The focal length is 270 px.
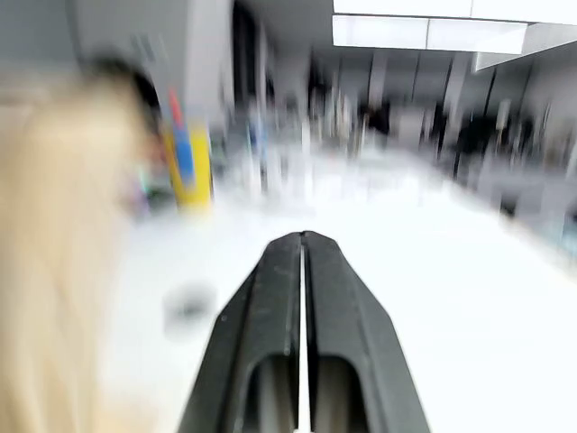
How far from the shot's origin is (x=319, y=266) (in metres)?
0.07

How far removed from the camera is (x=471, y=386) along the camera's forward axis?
0.22 meters

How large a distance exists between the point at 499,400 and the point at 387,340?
22.9 centimetres

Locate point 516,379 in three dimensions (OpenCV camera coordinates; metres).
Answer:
(0.183, 0.123, 0.222)

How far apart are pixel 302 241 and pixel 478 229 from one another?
0.49 metres

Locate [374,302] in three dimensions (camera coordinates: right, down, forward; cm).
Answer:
(1.9, 1.7, 6.4)

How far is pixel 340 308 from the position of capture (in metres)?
0.06

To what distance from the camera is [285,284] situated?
6.7 centimetres

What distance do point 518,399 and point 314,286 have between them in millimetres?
249

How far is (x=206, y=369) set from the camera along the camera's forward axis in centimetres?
5.4

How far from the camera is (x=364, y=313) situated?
0.201ft

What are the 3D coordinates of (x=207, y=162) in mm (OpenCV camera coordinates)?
(-167, -131, 539)

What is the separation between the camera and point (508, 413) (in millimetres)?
198

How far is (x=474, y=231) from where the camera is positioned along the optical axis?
1.505ft

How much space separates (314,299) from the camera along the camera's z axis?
63mm
